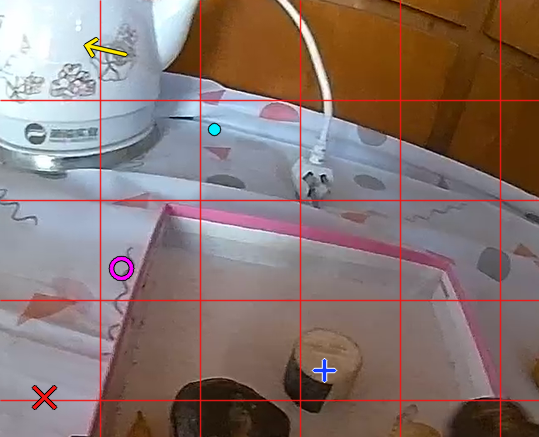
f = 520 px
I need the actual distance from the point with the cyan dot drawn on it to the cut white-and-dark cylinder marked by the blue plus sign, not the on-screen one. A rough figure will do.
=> 309 millimeters.
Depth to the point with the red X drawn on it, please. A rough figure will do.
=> 199 millimeters.
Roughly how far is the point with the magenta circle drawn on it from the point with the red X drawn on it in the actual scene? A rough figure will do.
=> 98 millimeters.
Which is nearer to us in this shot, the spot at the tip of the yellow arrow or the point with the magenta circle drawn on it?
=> The point with the magenta circle drawn on it.
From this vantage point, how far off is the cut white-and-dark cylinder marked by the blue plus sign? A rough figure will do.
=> 219 millimeters.
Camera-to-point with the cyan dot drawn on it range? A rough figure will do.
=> 478 millimeters.
